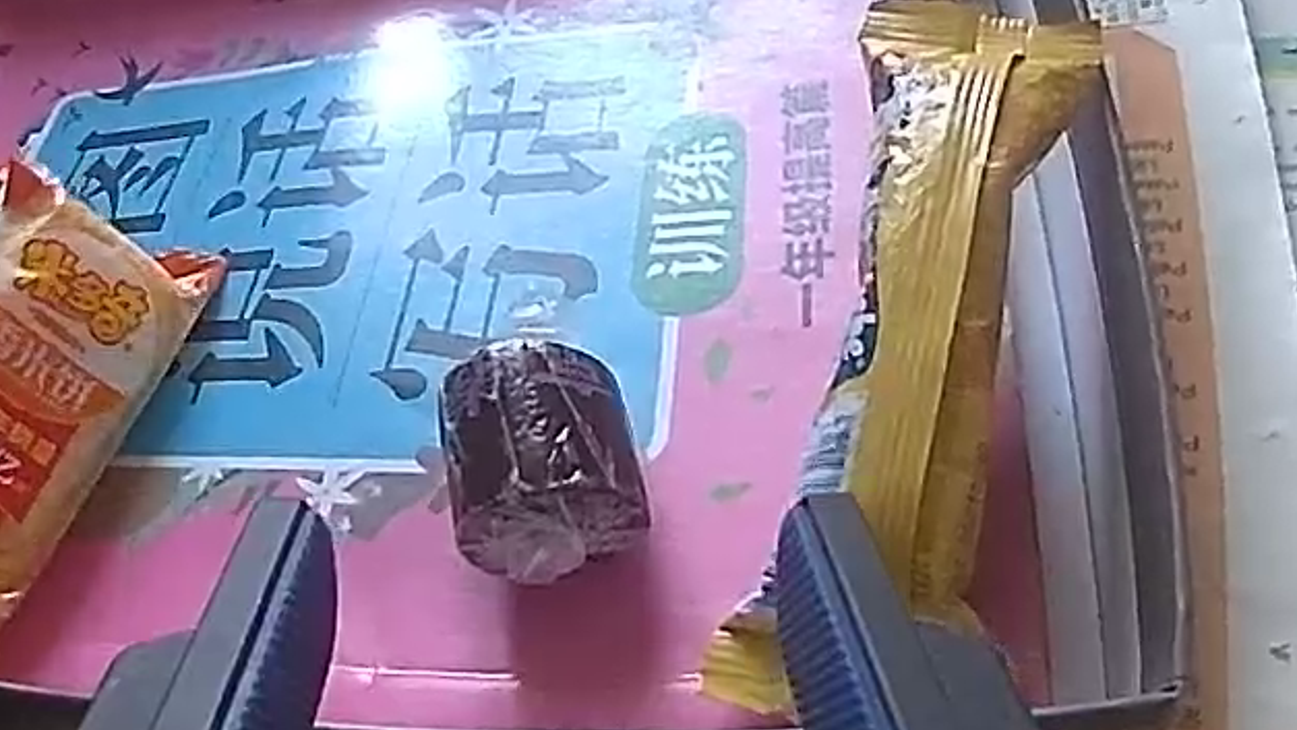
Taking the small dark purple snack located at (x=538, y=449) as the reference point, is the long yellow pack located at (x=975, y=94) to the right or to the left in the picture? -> Right
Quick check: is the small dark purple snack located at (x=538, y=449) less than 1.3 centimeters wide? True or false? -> False
